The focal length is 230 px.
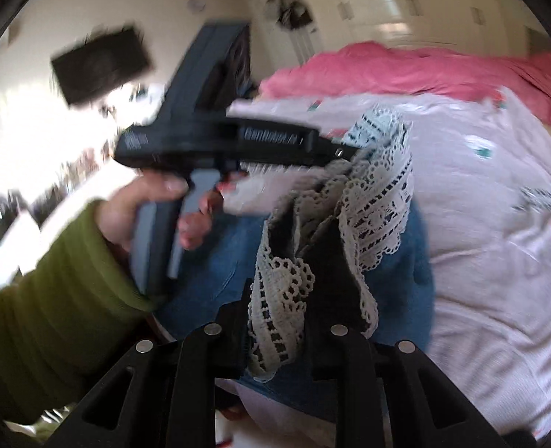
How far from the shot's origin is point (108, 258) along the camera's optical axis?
0.141 meters

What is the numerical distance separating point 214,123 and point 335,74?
2.670ft

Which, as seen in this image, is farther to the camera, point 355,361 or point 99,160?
point 99,160

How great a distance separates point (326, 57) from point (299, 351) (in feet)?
3.041

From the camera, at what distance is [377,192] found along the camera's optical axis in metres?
0.119

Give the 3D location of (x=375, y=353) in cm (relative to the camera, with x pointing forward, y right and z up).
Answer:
(6.8, 3.8, -4.8)

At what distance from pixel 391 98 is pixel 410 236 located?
55.7 centimetres

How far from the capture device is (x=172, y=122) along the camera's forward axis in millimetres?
94

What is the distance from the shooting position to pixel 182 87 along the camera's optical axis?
3.99 inches

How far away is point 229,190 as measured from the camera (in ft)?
1.319

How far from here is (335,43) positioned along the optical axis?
6.234ft

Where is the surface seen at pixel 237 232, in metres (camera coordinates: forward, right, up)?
(0.275, -0.047, -0.010)

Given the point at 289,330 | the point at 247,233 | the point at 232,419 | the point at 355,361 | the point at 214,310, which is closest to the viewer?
the point at 355,361

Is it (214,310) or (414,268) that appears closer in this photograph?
(414,268)

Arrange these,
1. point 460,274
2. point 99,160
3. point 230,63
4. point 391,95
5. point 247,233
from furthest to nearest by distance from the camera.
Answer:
point 99,160
point 391,95
point 247,233
point 460,274
point 230,63

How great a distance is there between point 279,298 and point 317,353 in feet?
0.095

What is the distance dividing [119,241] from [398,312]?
0.746ft

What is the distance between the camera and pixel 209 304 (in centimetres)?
21.5

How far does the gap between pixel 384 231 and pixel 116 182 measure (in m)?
1.411

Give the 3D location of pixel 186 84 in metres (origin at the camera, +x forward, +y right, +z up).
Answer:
(0.101, -0.049, 0.078)

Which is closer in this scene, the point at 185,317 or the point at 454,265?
the point at 454,265

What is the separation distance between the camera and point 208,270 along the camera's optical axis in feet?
0.803

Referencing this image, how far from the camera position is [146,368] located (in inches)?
2.08
